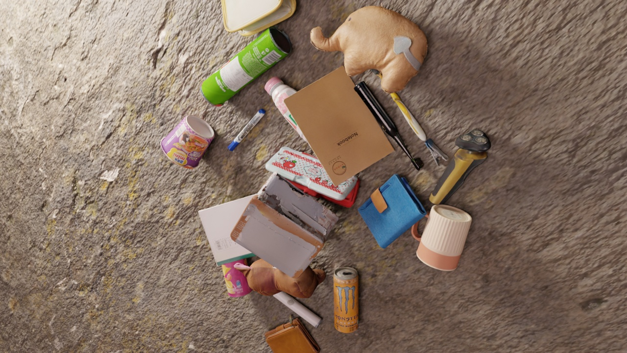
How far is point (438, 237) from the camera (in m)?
0.857
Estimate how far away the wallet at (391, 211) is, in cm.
93.1
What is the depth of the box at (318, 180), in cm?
98.6
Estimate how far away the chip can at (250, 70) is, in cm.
100.4
